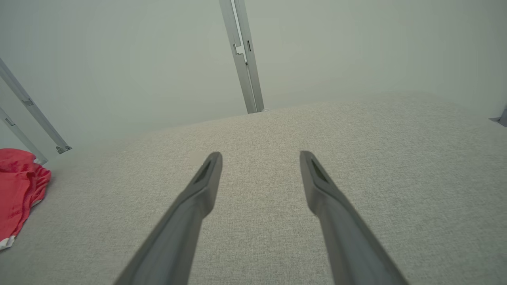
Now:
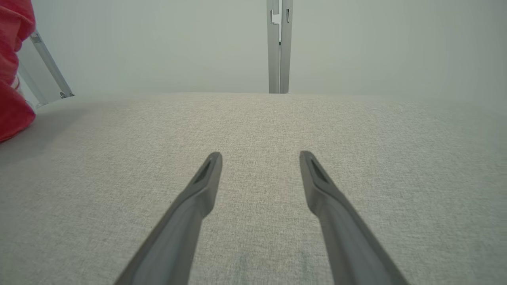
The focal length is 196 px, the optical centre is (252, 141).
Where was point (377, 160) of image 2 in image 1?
[323, 154]
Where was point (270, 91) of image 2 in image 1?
[248, 111]
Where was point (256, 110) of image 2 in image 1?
[231, 132]
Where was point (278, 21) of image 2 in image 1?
[242, 51]
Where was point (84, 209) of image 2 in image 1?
[105, 235]
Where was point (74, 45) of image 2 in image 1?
[65, 102]
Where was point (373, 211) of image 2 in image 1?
hidden
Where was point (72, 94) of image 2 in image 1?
[68, 146]
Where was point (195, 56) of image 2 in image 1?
[176, 93]
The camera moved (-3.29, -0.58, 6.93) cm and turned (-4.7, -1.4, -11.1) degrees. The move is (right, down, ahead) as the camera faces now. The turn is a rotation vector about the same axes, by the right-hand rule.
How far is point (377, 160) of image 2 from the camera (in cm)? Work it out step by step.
Match in image 1: (323, 154)
Lens distortion: small
Without the rotation = (323, 154) rotated by (4.7, 1.4, 11.1) degrees = (326, 152)
Disparity in x = 326 − 377 = -51 px
Pixels from centre = 326 − 252 = 74 px
Depth = (focal length × move right − pixels from centre × move ahead) ÷ disparity = (196 × (-3.29) − 74 × 6.93) ÷ (-51) = (-644.84 − 512.82) ÷ (-51) = -1157.66 ÷ (-51) = 22.7 cm
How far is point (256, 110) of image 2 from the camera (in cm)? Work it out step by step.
Match in image 1: (231, 132)
Lens distortion: small
Without the rotation = (231, 132) rotated by (4.7, 1.4, 11.1) degrees = (239, 112)
Disparity in x = 239 − 256 = -17 px
Pixels from centre = 239 − 252 = -13 px
Depth = (focal length × move right − pixels from centre × move ahead) ÷ disparity = (196 × (-3.29) − (-13) × 6.93) ÷ (-17) = (-644.84 − (-90.09)) ÷ (-17) = -554.75 ÷ (-17) = 32.6 cm
